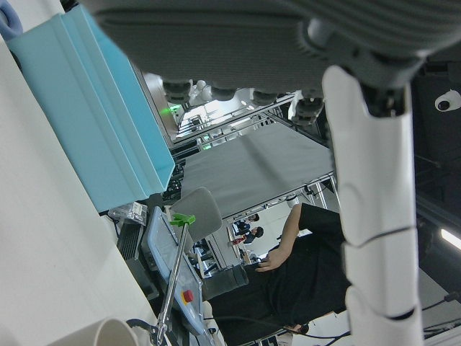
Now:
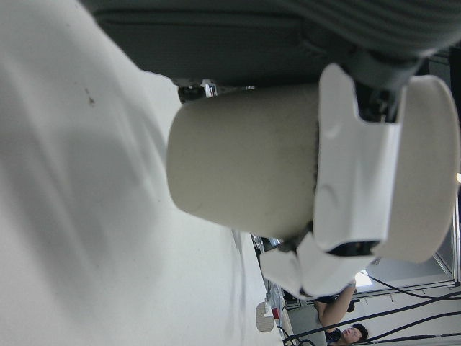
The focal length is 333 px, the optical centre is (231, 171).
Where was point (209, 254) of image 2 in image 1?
out of view
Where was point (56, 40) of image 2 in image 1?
out of view
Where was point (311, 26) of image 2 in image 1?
on the gripper
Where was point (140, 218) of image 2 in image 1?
out of view
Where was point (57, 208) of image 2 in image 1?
out of view
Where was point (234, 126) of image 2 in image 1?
out of view
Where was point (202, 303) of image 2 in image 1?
out of view
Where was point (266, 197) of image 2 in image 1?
out of view
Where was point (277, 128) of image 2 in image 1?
out of view
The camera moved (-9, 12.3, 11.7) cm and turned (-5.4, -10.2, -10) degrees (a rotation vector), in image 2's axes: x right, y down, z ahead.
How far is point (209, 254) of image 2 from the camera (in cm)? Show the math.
In image 1: out of view, so can't triangulate
Estimated depth ≈ 34.1 cm
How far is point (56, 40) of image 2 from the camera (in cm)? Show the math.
In image 1: out of view, so can't triangulate
Estimated depth ≈ 17.2 cm
